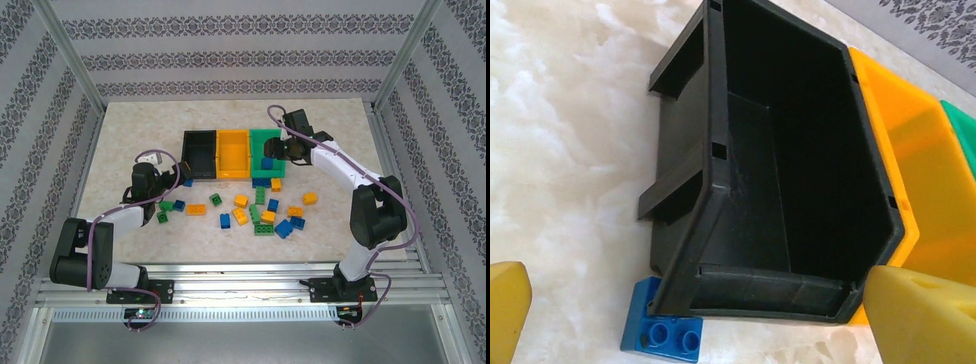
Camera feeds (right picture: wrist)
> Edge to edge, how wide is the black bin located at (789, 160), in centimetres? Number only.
13.8
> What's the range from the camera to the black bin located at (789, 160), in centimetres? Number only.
26.1
